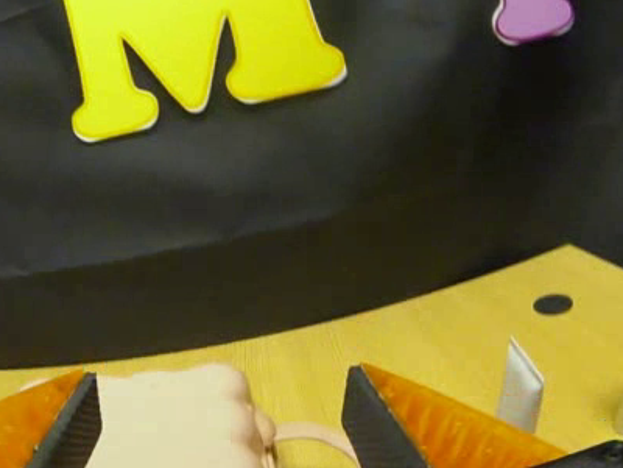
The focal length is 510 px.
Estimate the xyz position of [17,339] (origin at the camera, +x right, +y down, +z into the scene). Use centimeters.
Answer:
(-35.0, 16.1, 51.8)

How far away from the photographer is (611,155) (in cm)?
56.9

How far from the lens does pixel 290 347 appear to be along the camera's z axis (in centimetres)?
54.0

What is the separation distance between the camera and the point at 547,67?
50.2 cm

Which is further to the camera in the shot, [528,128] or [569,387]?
[528,128]

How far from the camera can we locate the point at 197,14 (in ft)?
1.355

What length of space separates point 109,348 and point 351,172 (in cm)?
36.3

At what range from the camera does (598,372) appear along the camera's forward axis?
384mm

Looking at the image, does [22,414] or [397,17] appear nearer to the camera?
[22,414]

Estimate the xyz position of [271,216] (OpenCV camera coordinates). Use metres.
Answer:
(-0.041, -0.021, 0.511)

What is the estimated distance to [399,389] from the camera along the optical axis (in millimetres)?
132

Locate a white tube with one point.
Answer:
(520,386)

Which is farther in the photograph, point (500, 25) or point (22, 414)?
point (500, 25)

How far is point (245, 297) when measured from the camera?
54.3 centimetres

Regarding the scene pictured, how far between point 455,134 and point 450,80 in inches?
2.63

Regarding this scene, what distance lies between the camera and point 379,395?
129 millimetres

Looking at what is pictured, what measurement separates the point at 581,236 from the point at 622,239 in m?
0.094

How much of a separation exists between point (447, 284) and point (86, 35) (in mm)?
512
